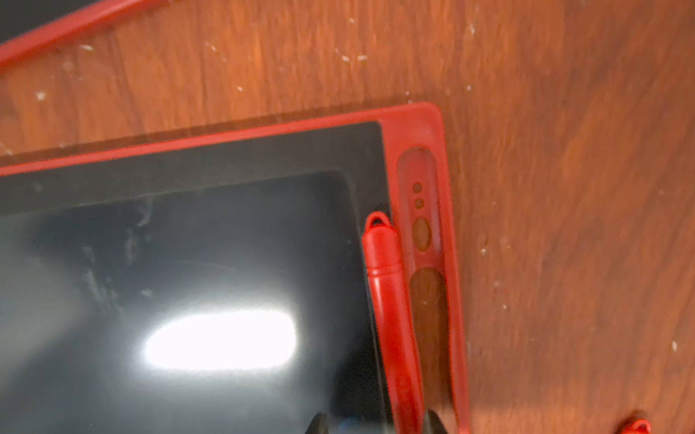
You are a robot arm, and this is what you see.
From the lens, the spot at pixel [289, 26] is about 0.085 metres away.
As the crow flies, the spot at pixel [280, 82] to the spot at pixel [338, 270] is 0.047 metres.
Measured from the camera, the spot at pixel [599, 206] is 0.086 metres away.
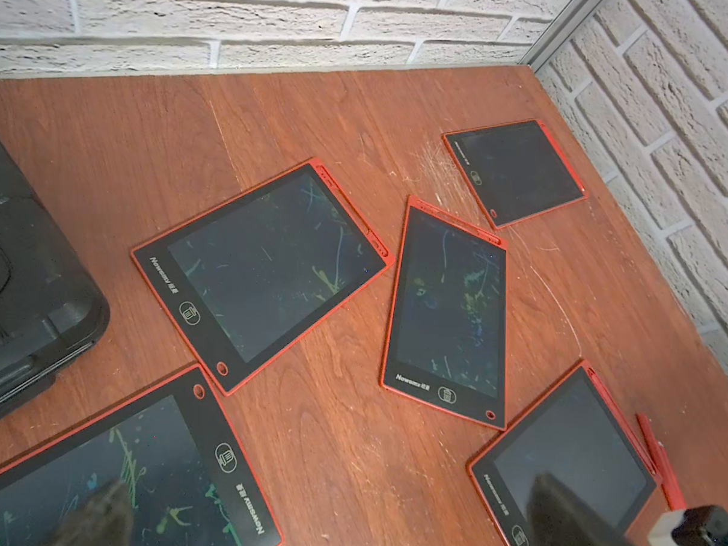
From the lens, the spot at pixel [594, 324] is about 0.540 metres away.
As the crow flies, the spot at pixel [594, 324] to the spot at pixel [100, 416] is 0.548 metres.
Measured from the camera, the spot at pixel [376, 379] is 0.388 metres away.
